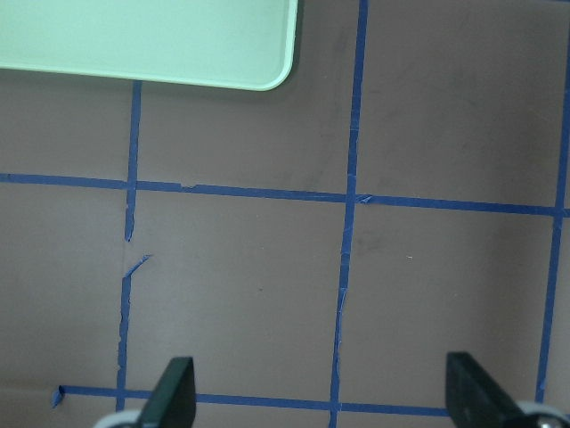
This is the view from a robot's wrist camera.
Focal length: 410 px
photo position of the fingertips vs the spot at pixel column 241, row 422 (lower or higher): higher
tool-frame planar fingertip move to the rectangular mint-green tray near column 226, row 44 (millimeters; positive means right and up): [-80, 213]
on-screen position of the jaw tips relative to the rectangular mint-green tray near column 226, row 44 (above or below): below
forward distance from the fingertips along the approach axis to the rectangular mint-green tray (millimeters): 313
